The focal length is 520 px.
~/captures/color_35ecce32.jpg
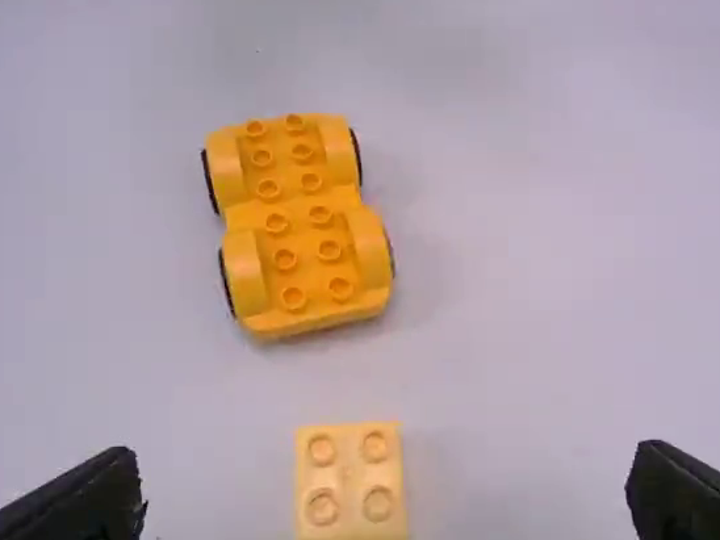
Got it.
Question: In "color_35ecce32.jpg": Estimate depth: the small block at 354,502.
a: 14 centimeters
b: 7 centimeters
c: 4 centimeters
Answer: a

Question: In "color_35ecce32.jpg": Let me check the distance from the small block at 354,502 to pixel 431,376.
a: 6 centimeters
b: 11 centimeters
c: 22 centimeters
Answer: a

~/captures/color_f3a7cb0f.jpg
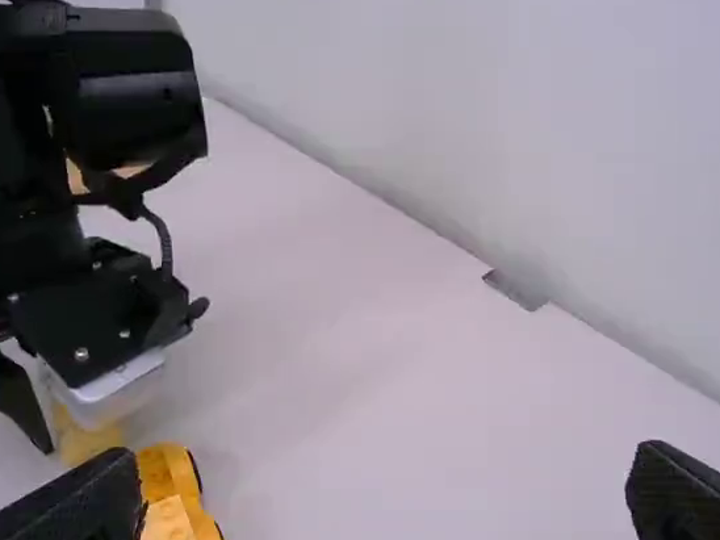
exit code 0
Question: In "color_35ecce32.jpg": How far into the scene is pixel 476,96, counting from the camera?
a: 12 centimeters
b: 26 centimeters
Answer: b

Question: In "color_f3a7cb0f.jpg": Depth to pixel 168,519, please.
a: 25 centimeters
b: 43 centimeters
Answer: a

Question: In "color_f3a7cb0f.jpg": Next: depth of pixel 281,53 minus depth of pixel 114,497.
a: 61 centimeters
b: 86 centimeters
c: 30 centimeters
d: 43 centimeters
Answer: a

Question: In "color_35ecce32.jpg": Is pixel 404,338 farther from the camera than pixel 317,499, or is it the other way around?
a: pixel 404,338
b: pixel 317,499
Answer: a

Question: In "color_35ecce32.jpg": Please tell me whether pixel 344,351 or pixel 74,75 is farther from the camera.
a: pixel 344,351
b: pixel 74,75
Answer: b

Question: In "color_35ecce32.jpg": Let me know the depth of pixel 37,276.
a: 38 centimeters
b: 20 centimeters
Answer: b

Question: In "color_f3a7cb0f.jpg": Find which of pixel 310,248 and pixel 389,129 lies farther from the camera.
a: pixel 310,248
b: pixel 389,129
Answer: b

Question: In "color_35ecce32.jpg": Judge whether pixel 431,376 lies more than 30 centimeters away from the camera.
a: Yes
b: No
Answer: b

